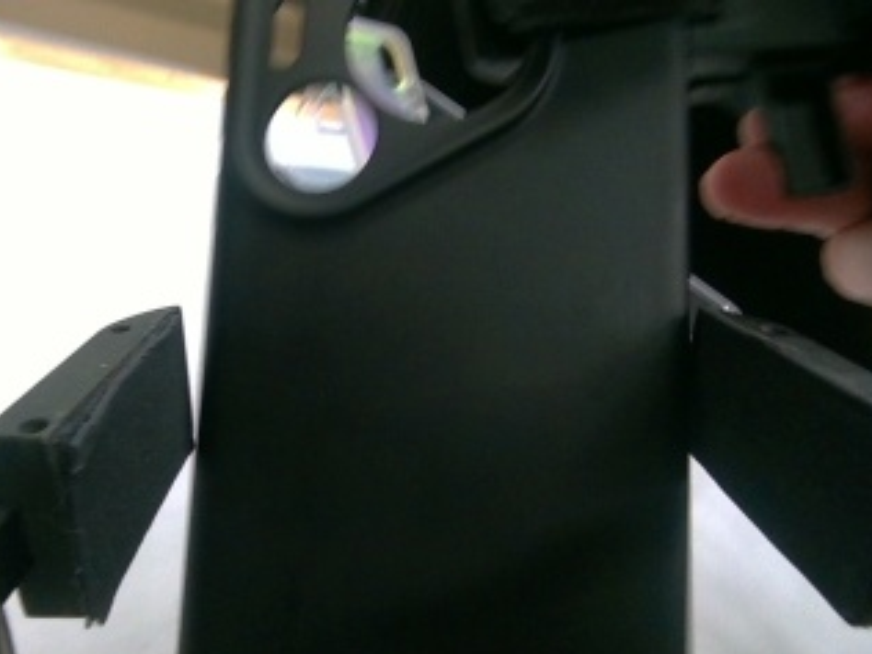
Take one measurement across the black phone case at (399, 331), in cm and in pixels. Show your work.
Real size ≈ 6.9 cm
Edge pixels: (208, 331), (685, 331)
Apparent size = 685 - 208 = 477 px
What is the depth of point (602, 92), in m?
0.098
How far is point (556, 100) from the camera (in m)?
0.098
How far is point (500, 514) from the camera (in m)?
0.077
